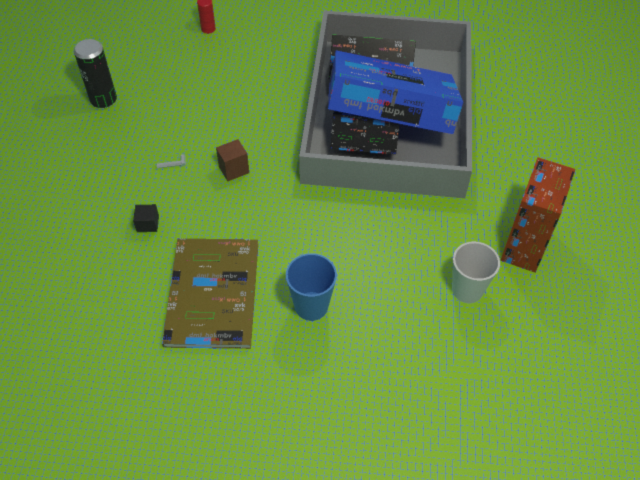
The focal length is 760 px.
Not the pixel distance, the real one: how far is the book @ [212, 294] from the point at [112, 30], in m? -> 0.7 m
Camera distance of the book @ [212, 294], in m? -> 1.2 m
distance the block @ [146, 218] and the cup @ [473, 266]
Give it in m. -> 0.6 m
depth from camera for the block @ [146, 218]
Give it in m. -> 1.3 m
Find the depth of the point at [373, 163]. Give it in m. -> 1.3 m
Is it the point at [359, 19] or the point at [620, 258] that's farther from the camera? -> the point at [359, 19]
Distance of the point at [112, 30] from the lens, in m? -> 1.6 m
